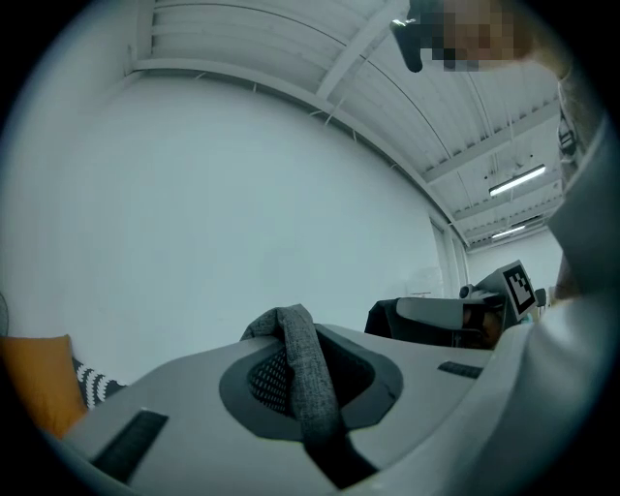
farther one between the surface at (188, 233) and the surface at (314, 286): surface at (314, 286)
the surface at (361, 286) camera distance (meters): 0.819
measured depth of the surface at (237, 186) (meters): 0.618
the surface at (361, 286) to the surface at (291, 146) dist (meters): 1.001
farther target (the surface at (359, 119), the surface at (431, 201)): surface at (431, 201)
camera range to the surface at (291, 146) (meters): 0.857
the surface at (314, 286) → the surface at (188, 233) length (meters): 0.583
